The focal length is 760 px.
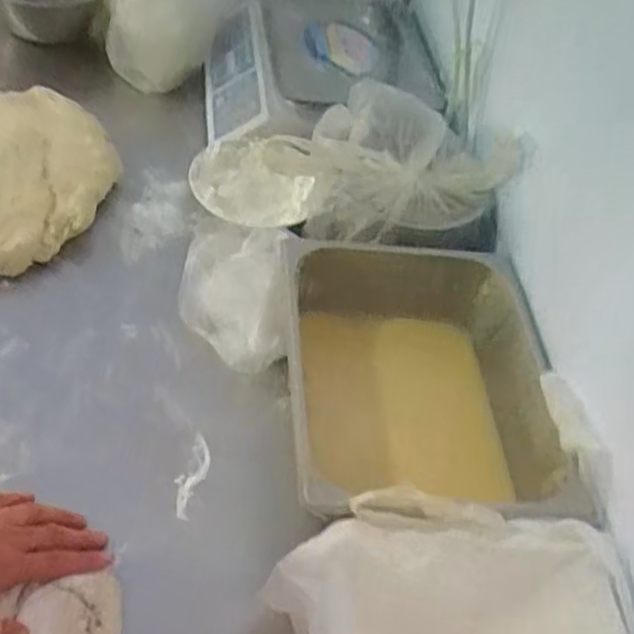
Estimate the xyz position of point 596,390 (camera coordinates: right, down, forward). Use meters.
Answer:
(0.358, 0.095, 0.993)

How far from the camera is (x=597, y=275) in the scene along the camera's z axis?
34.94 inches

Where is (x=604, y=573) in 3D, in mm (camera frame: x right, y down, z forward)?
(239, 213, 639)

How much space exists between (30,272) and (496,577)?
0.618 m

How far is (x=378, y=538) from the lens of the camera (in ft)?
1.995

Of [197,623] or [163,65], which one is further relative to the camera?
[163,65]

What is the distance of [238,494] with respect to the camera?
2.376ft

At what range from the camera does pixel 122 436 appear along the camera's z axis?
75.8 cm

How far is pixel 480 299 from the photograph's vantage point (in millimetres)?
835

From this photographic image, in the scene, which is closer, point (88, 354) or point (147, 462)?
point (147, 462)

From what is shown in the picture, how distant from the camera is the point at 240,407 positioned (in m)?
0.782

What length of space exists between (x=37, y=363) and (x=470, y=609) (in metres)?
0.508

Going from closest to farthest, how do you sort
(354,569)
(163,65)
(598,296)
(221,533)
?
(354,569) → (221,533) → (598,296) → (163,65)

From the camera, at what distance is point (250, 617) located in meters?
0.649

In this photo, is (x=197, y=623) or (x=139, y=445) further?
(x=139, y=445)

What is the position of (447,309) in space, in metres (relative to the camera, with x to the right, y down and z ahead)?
(0.143, -0.008, 0.842)

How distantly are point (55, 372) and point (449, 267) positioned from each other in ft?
1.467

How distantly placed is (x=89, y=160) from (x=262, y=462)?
0.478 metres

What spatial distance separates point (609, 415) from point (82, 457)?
66.4 centimetres

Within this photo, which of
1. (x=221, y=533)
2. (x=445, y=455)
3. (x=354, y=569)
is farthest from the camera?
(x=445, y=455)

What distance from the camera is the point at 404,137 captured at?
104.6cm

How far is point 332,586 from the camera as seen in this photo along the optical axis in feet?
1.911

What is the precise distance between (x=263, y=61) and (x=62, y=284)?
0.484 m
